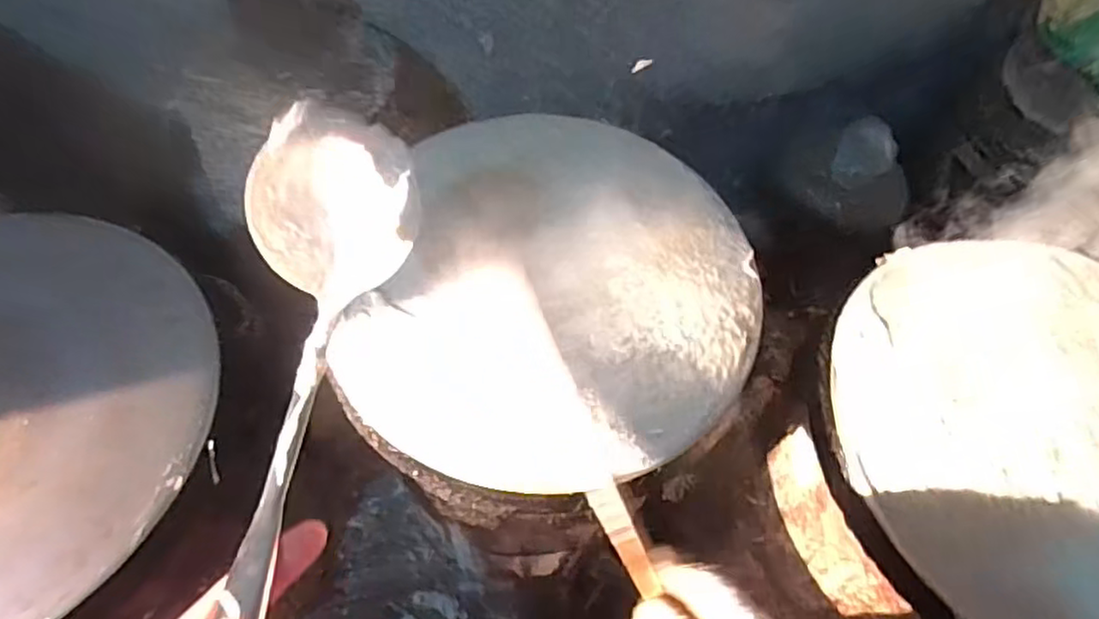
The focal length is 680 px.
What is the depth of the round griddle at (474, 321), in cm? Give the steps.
Edges: (333, 330), (762, 330)
Real size ≈ 36.5 cm
Apparent size = 762 − 333 = 429 px
Distance = focal length × real size ÷ apparent size = 680 × 36.5 ÷ 429 = 57.9 cm
